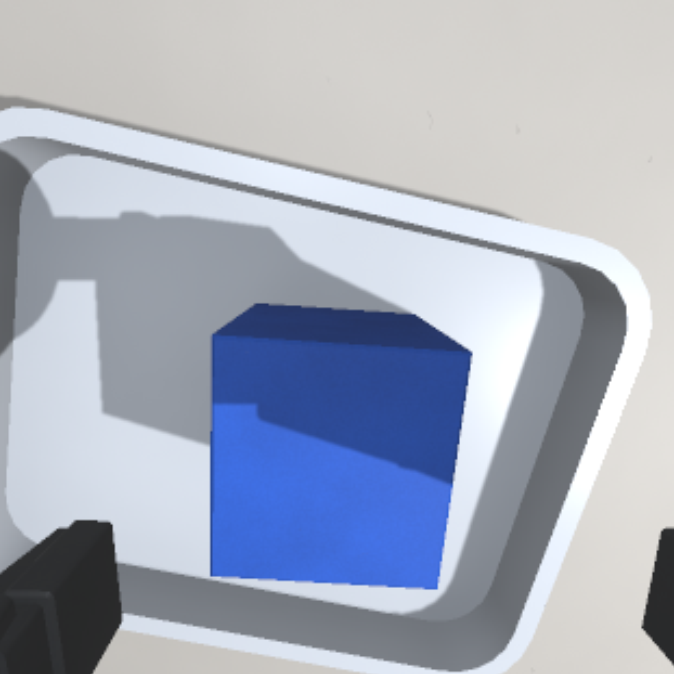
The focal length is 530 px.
Does the tray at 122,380 lie left or right of the jaws? -> Confirmed: left.
Estimate how far from the lens the box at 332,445 is. -> It's 12.1 cm away.
Please estimate the fingertips' distance from the surface at 607,477. -> Around 16.1 cm, I'd say.
Looking through the gripper camera, what's the vertical distance between the gripper's aim line and the tray? -> Shift 0.8 cm up to line up.
what in-plane offset gets the end effector aligned with the box in the wrist cam view -> 0.8 cm to the left and 1.0 cm up should do it.
Let me know the depth of the tray. -> Estimated at 19.8 cm.
Range to the surface at 118,191? -> Estimated at 17.9 cm.
